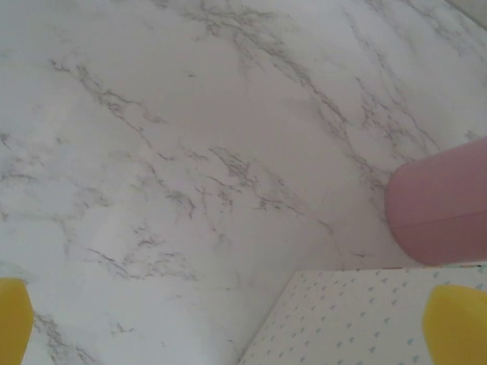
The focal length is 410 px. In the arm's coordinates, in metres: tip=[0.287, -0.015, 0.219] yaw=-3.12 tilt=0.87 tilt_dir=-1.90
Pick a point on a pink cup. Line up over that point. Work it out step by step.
Pink cup: pixel (485, 194)
Spot straight below the gripper: (114, 300)
Error right in the image: about 0.248 m
Error up in the image: about 0.078 m
Image right, in the arm's axes = (cos(yaw), sin(yaw)) = (cos(-3.12), sin(-3.12)) = (-1.000, -0.022)
Image up, in the arm's axes = (-sin(yaw), cos(yaw)) = (0.022, -1.000)
Move = error right * image right + error up * image up = 0.248 * (-1.000, -0.022) + 0.078 * (0.022, -1.000) = (-0.246, -0.083) m
Target = tip + move = (0.287, -0.015) + (-0.246, -0.083) = (0.041, -0.098) m
Distance to move = sqrt((-0.246)^2 + (-0.083)^2) = 0.260 m
Already lined up (within 0.02 m)? 0.260 >= 0.02, so no
